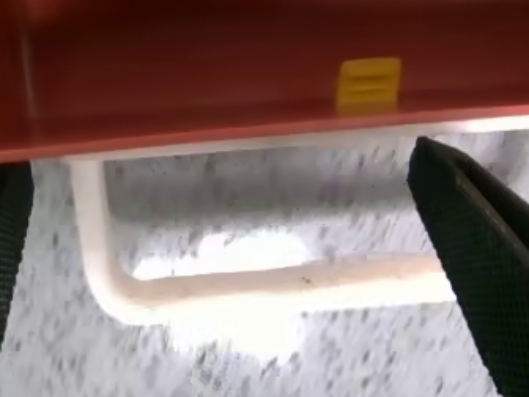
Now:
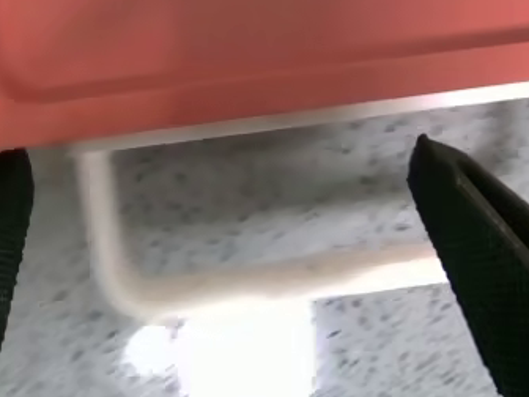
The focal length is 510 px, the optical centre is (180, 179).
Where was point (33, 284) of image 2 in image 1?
hidden
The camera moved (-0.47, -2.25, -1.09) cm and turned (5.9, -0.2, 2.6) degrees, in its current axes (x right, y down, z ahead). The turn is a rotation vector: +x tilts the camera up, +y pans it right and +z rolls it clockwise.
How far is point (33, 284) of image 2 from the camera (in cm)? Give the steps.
Same point in image 1: hidden, so can't triangulate
Depth ≈ 18.5 cm
